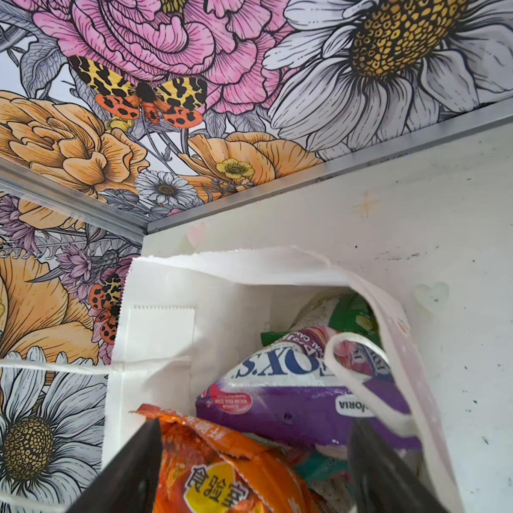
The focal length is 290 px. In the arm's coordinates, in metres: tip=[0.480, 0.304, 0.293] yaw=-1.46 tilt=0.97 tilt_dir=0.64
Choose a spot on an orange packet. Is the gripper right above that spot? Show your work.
Orange packet: at (221, 466)
Where the gripper would land: (407, 392)
Error right in the picture ~ -0.043 m
Error up in the picture ~ -0.021 m
Picture right, in the arm's axes = (cos(yaw), sin(yaw)) = (cos(-1.46), sin(-1.46)) = (0.111, -0.994)
Picture up, in the arm's axes = (-sin(yaw), cos(yaw)) = (0.994, 0.111)
Move = error right * picture right + error up * picture up = -0.043 * (0.111, -0.994) + (-0.021) * (0.994, 0.111) = (-0.026, 0.040) m
New position = tip + move = (0.480, 0.304) + (-0.026, 0.040) = (0.454, 0.344) m
Distance to move = sqrt((-0.026)**2 + 0.040**2) = 0.048 m
Lined up (within 0.02 m)? 0.048 >= 0.02, so no
